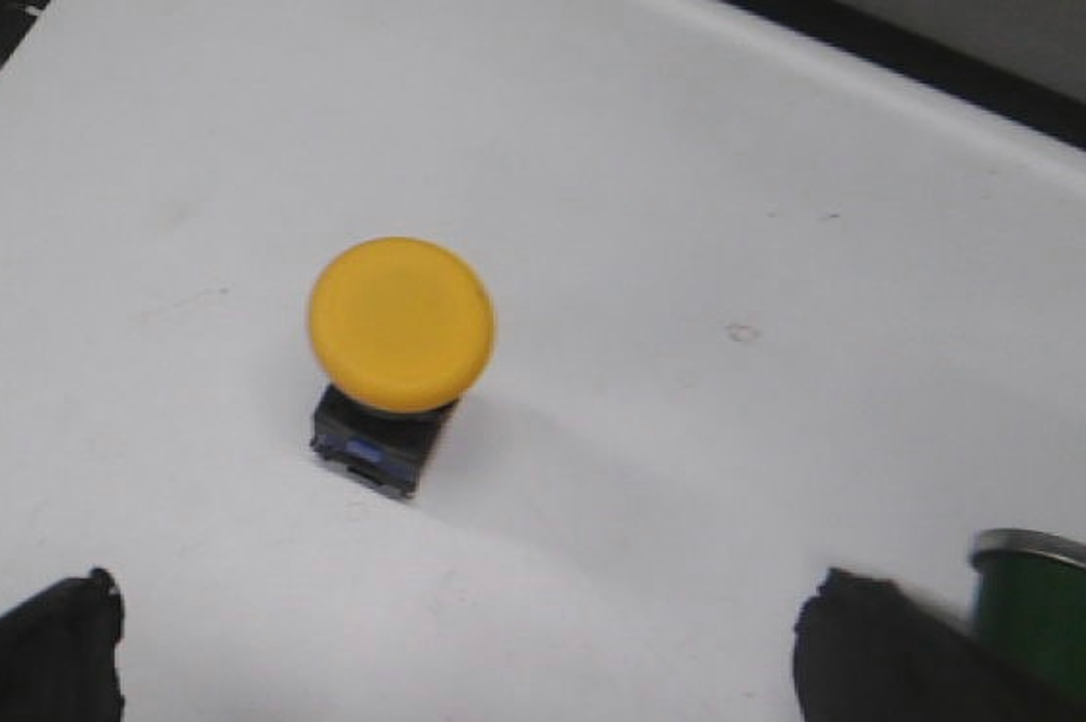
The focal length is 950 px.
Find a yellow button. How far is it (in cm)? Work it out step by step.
Pixel: (401, 319)
Edge pixels: (309, 325), (492, 325)
Apparent span = 492 - 309 = 183 px
Real span ≈ 3.6 cm
Distance from the camera = focal length * real span / apparent span = 950 * 3.6 / 183 = 18.7 cm
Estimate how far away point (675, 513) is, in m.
0.26
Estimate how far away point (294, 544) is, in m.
0.25
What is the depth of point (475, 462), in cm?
25.9
